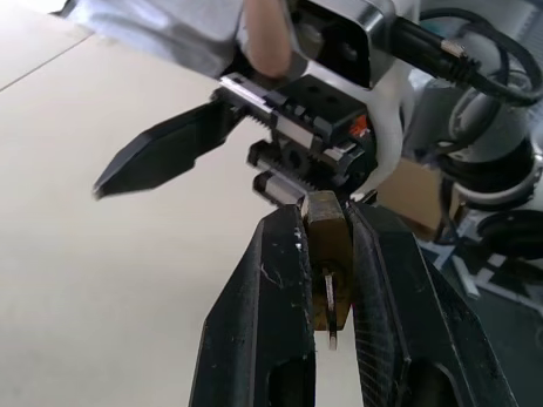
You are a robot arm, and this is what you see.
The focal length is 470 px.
Q: Quick one: depth of pixel (396, 257)?
A: 2.9 inches
Q: Order pixel (108, 9) and the brass padlock at (326, 252) by distance to the camera: which is closest?
A: the brass padlock at (326, 252)
Q: distance from the brass padlock at (326, 252) to pixel (466, 221)?
A: 11.1 inches
Q: Give me the depth of pixel (466, 221).
A: 13.4 inches
Q: Tell me the distance from the viewpoint to pixel (409, 128).
A: 10.4 inches
